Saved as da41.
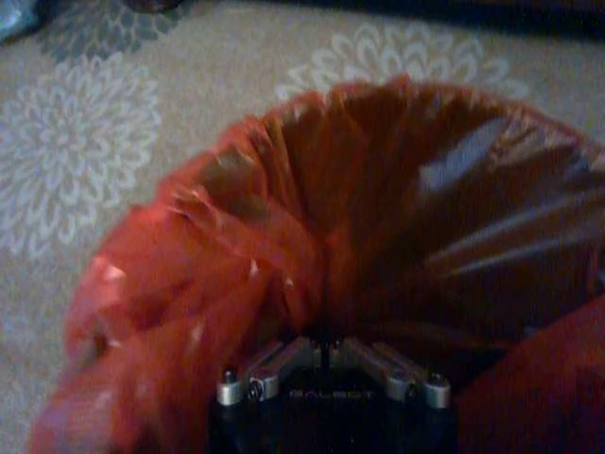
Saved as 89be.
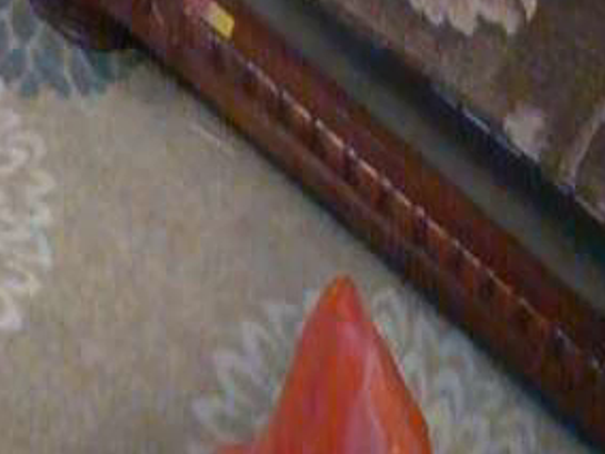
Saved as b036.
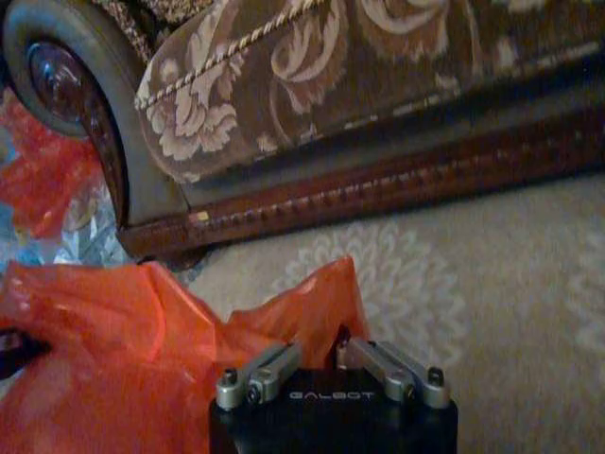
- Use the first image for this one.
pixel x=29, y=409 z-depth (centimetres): 34.4
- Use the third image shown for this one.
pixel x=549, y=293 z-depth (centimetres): 53.8
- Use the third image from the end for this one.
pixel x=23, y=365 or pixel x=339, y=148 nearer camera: pixel x=339, y=148
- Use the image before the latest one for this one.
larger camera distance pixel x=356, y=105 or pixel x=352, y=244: pixel x=352, y=244
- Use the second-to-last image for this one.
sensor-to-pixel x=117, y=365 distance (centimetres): 62.5
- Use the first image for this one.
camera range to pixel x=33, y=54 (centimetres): 60.5
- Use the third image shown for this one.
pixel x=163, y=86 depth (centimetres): 58.8
